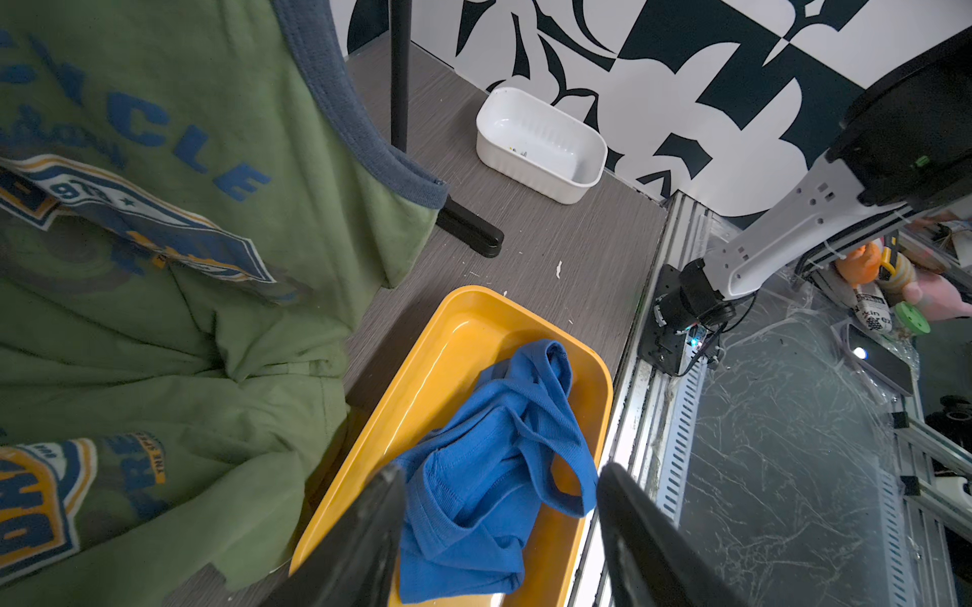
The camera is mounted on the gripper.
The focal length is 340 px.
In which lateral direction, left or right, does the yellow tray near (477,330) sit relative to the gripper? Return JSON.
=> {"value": "left"}
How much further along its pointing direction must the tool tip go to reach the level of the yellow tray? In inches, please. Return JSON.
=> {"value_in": 14.0}
